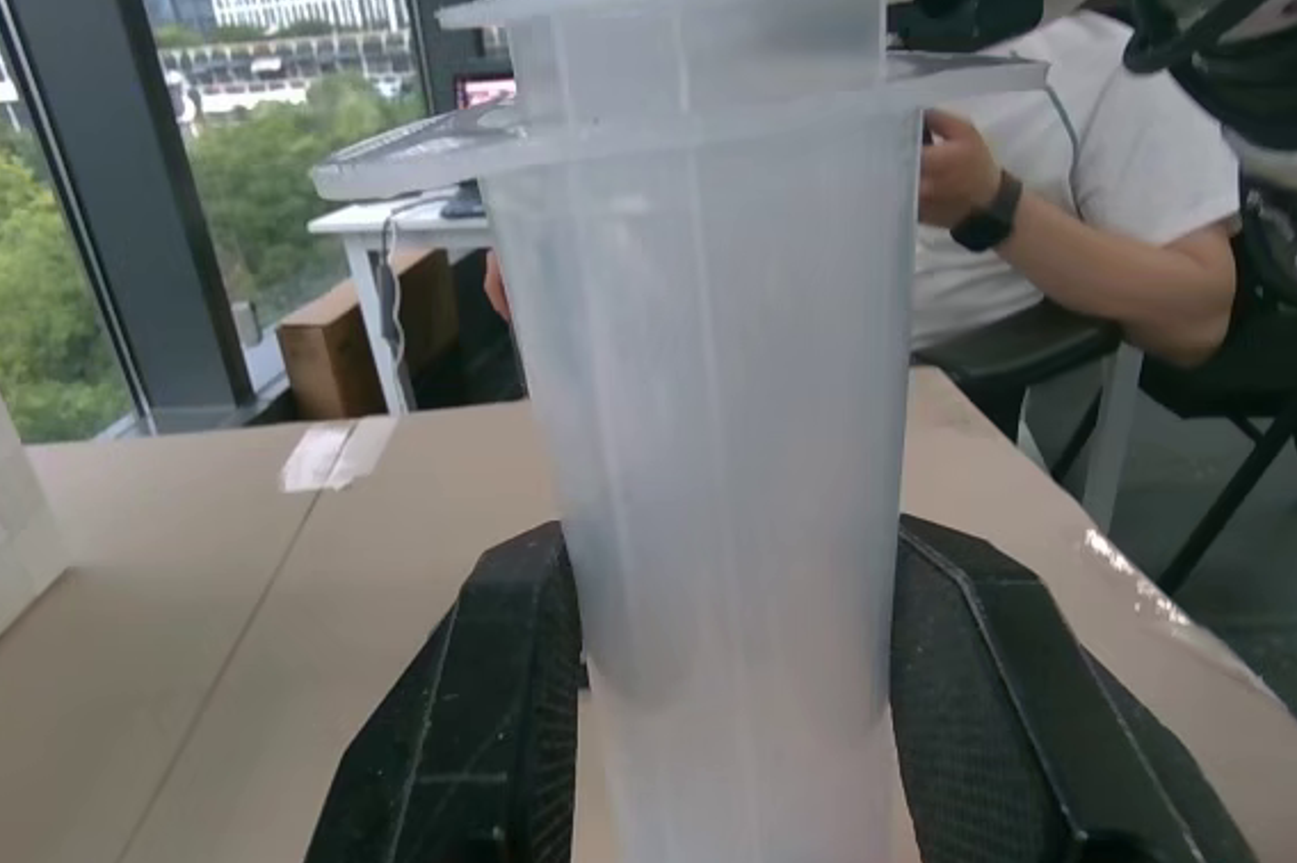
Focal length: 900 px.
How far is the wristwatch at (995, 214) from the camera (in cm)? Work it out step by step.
Real span ≈ 7.0 cm
Edge pixels: (966, 247), (1021, 187)
Span in pixels = √((1021 − 966)² + (247 − 187)²) = 81 px
Distance from the camera = focal length × real span / span in pixels = 900 × 7.0 / 81 = 77.8 cm
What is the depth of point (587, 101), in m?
0.069
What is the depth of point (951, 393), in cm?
61.3
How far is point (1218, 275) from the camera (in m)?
0.869
